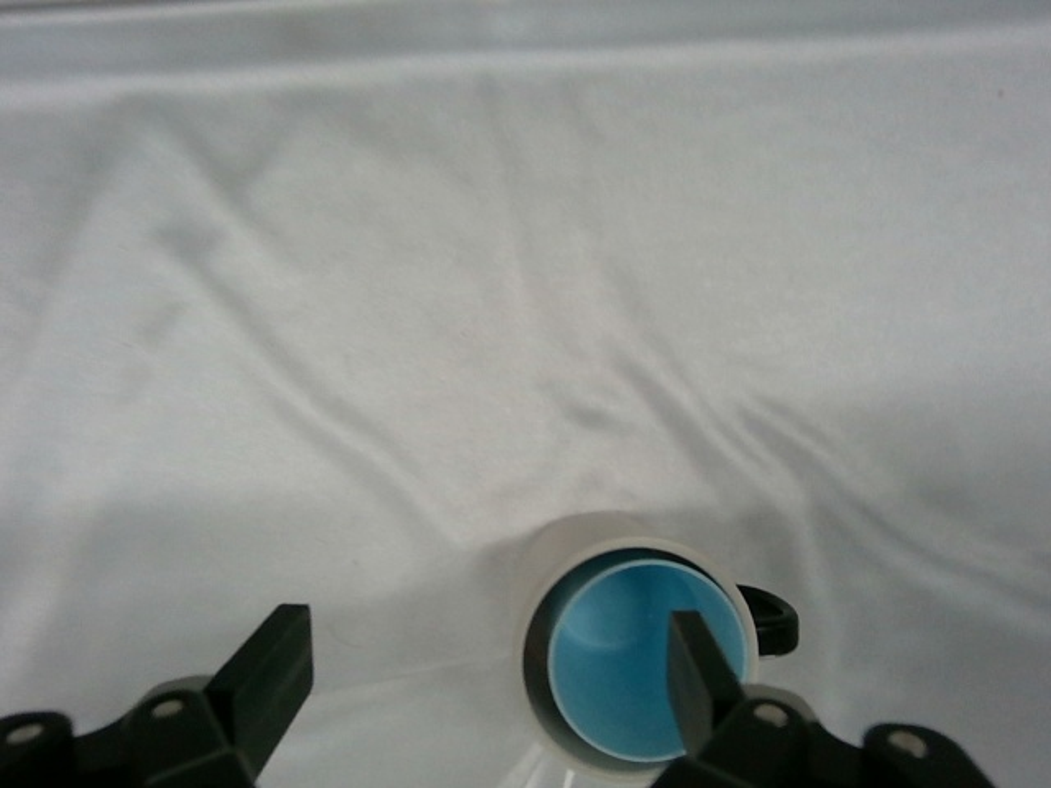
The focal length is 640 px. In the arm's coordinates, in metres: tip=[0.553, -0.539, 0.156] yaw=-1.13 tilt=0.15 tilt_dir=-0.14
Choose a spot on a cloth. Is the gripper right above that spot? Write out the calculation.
Cloth: pixel (411, 329)
Going straight down, the gripper lands at: (485, 537)
Offset right in the image ≈ -0.034 m
Offset up in the image ≈ 0.106 m
Image right, in the arm's axes = (cos(yaw), sin(yaw)) = (cos(-1.13), sin(-1.13)) = (0.427, -0.904)
Image up, in the arm's axes = (-sin(yaw), cos(yaw)) = (0.904, 0.427)
Move = offset right × image right + offset up × image up = -0.034 × (0.427, -0.904) + 0.106 × (0.904, 0.427) = (0.081, 0.076) m
Target = tip + move = (0.553, -0.539) + (0.081, 0.076) = (0.634, -0.463) m
Distance to move = √(0.081² + 0.076²) = 0.111 m
Lined up (within 0.02 m)? 0.111 ≥ 0.02, so no
